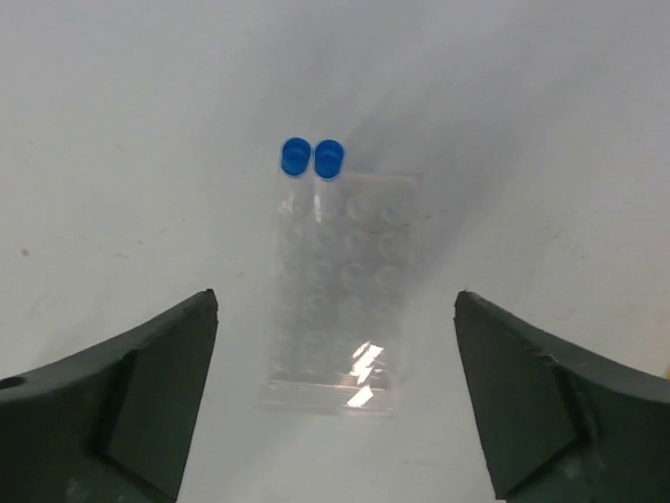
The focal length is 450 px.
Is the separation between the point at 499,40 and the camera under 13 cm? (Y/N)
N

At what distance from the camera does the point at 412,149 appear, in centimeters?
about 27 cm

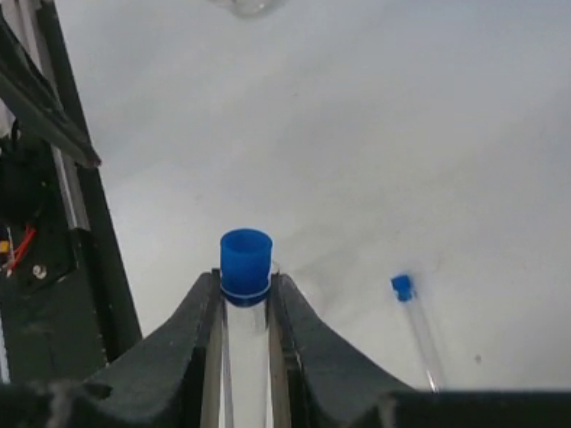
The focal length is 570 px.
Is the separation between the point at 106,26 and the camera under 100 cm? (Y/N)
Y

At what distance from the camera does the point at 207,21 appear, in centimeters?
about 57 cm

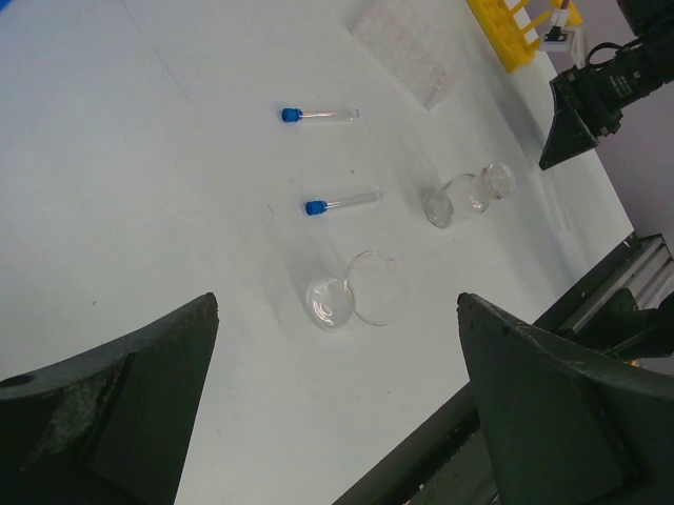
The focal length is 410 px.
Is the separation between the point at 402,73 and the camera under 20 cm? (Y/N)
N

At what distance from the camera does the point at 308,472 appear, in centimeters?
about 32 cm

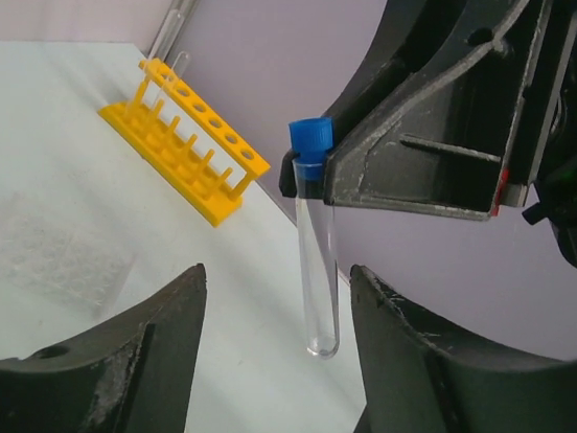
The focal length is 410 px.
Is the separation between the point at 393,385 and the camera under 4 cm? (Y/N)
N

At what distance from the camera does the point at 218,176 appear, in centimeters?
about 63 cm

